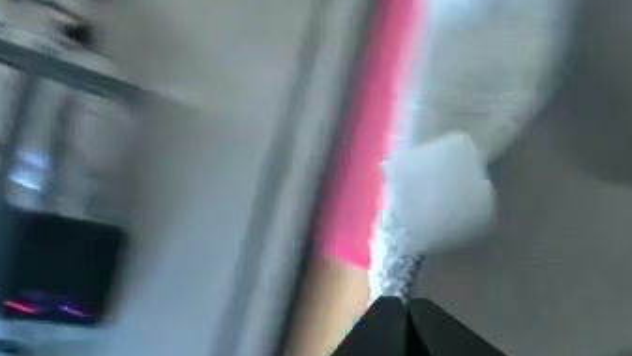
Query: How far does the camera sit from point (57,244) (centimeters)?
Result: I'd say 296.2 centimeters.
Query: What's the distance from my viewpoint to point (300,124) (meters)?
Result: Around 2.260 meters.
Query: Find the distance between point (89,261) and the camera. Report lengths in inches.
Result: Maybe 119.6 inches.
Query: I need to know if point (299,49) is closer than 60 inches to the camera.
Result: No
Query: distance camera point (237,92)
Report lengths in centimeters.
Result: 265.1 centimeters.
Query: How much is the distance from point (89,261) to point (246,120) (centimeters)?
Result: That's roughly 116.1 centimeters.
